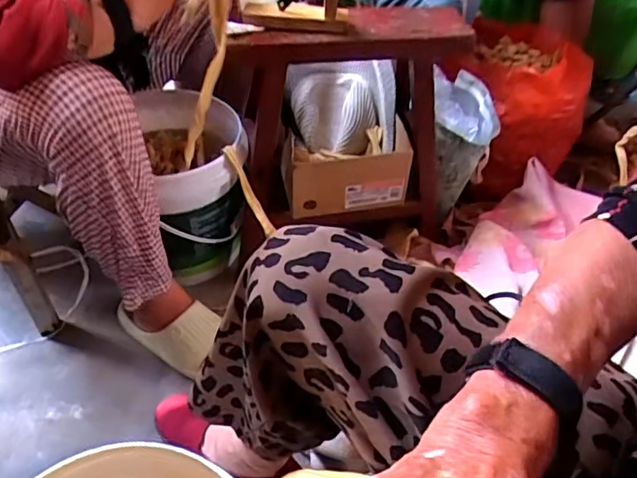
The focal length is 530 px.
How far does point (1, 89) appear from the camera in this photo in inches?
24.99

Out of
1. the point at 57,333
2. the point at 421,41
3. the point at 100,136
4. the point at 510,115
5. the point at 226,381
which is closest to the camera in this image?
the point at 226,381

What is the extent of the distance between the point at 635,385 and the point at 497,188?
2.622 ft

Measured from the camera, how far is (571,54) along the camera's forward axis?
1122 mm

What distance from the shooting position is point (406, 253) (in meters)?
1.00

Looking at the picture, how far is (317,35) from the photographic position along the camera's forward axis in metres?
0.78

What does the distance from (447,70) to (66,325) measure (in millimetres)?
820

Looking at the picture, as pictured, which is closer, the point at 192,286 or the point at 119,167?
the point at 119,167

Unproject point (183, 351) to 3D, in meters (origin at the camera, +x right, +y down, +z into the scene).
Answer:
(-0.215, 0.179, 0.849)

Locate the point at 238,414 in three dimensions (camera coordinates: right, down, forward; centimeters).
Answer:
(-8.8, 19.4, 58.8)

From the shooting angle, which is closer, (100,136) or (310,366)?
(310,366)

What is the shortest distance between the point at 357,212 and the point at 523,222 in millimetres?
333

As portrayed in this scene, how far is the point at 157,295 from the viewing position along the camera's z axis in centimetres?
78.2

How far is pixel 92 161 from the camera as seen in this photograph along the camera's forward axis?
24.62 inches

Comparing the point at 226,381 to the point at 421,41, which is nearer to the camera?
the point at 226,381

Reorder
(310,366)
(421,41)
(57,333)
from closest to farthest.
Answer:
(310,366) → (421,41) → (57,333)

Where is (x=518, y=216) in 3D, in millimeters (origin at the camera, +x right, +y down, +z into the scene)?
(397, -44, 1030)

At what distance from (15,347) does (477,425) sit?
87.1 cm

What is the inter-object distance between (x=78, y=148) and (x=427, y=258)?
617 mm

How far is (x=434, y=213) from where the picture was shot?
40.57 inches

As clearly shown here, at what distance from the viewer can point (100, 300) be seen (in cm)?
96.0

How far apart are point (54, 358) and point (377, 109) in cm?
73.4

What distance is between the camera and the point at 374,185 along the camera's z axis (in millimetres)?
924
